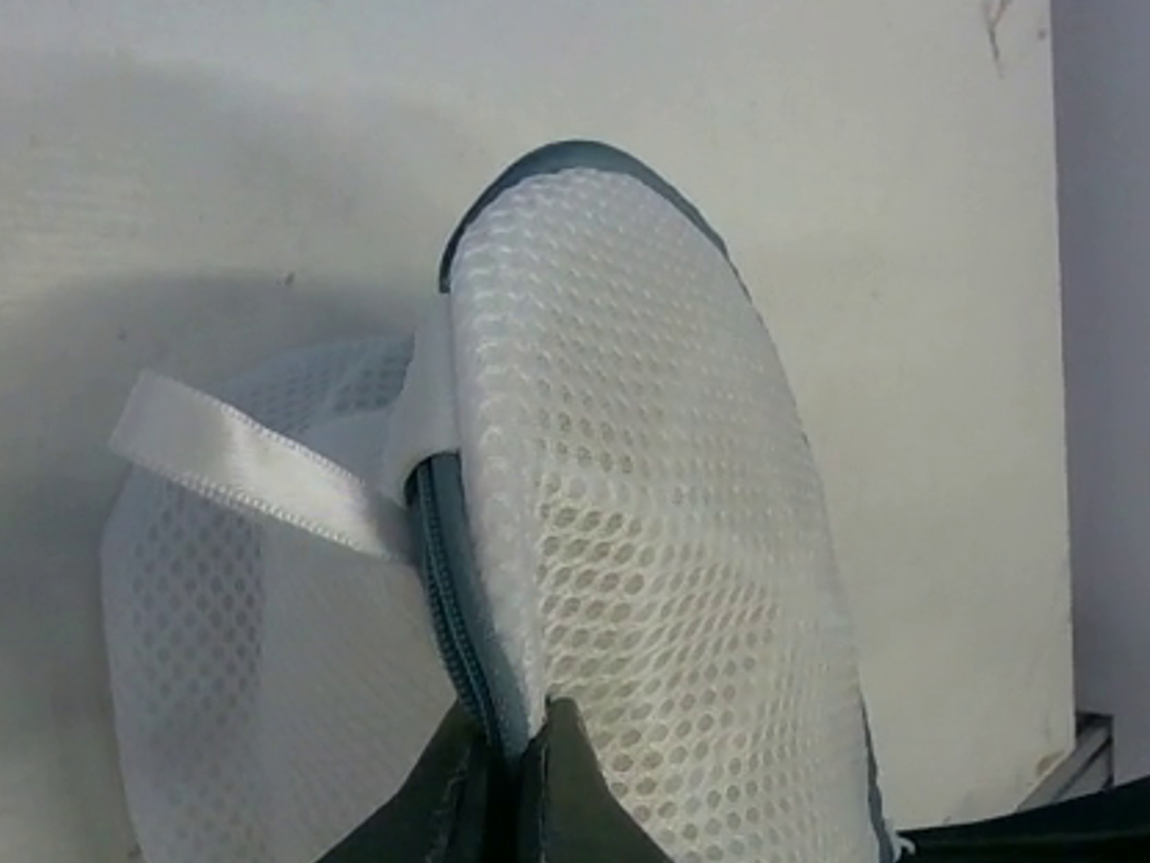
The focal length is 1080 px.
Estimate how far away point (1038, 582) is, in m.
0.638
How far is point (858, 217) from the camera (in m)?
0.463
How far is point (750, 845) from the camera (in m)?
0.177
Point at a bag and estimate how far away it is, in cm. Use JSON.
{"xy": [529, 502], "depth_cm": 13.9}
